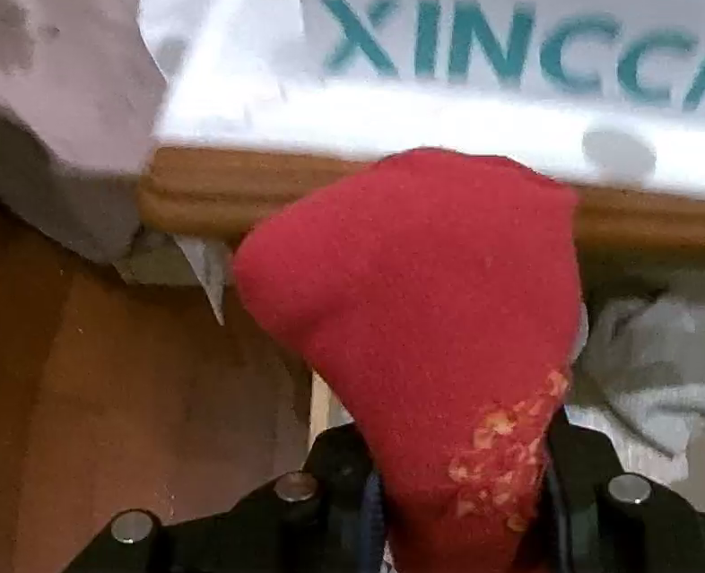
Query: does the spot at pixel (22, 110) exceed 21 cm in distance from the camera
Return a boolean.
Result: True
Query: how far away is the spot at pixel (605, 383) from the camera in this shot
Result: 35.2 cm.
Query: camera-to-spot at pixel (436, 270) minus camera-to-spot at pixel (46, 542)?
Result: -48.8 cm.
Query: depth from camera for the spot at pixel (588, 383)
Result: 37.3 cm.
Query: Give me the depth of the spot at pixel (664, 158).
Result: 18.8 cm.
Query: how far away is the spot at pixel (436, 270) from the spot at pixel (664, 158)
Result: 15.5 cm.
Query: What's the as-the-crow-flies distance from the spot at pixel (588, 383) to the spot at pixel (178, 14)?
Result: 45.8 cm.
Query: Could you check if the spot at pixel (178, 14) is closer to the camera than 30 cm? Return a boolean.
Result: False
